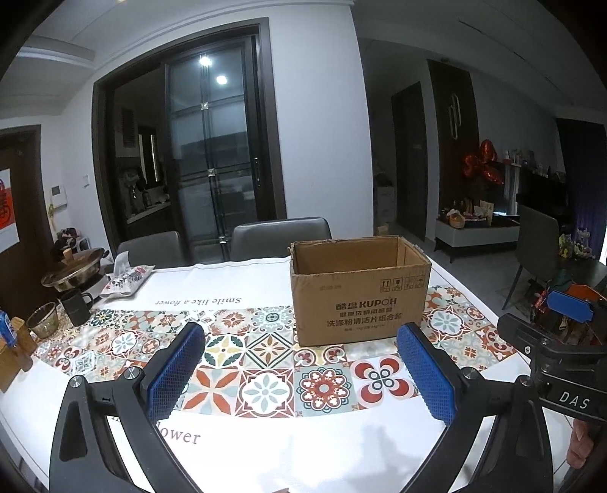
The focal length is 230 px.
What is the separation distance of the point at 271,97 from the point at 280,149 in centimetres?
36.2

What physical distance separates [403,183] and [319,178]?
2322 millimetres

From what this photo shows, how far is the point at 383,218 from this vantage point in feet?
11.830

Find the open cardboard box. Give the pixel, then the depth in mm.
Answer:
[360, 299], 359 mm

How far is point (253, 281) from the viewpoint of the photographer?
2.176 ft

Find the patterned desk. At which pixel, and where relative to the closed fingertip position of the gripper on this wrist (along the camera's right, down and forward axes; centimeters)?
(265,435), offset (-4.7, 20.5, 11.4)

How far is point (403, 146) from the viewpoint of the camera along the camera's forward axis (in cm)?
292.7

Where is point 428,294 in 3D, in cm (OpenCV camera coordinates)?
(31.5, 9.1, 51.1)

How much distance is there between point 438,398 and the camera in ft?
0.206

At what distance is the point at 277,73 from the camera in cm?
114.5

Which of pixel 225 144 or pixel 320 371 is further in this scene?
pixel 225 144

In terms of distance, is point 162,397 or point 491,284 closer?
point 162,397

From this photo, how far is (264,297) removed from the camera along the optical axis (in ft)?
1.906

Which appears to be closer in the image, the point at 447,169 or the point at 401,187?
the point at 447,169

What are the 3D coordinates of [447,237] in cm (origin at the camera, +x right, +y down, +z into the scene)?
(158.2, -22.0, 216.3)

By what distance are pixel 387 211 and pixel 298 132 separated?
264.9cm

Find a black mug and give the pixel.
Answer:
[77, 305]

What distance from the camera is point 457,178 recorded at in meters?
2.120

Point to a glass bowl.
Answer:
(43, 324)

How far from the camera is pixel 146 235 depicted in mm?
2061

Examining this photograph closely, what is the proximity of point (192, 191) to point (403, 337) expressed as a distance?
1.741 metres
